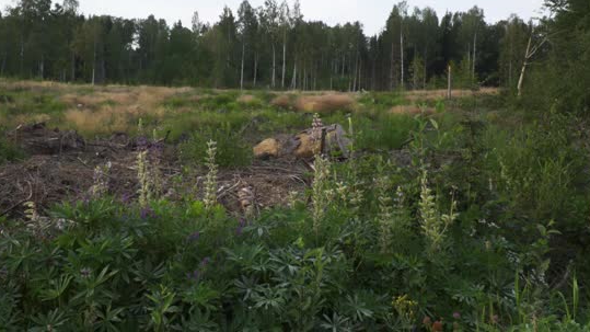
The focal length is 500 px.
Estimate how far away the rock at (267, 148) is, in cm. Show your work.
Endpoints: (252, 147), (279, 147)
True size: about 34.3 cm
Size in the image = 279 - 252 = 27 px
Depth = focal length * true size / size in the image = 500 * 34.3 / 27 = 635.2 cm
